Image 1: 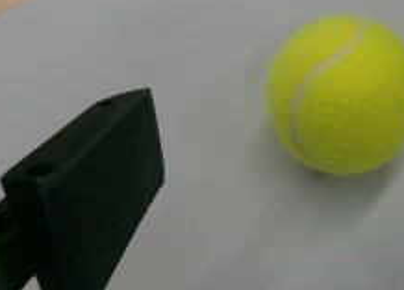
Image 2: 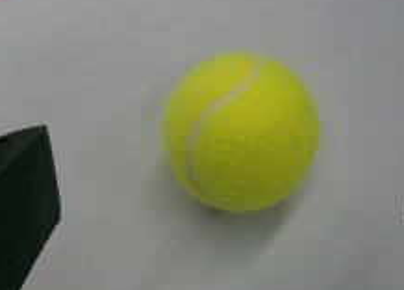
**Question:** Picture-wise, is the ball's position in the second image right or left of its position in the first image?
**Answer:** left

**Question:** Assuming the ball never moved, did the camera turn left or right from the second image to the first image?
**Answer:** left

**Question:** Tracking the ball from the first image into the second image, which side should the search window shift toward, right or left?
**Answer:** left

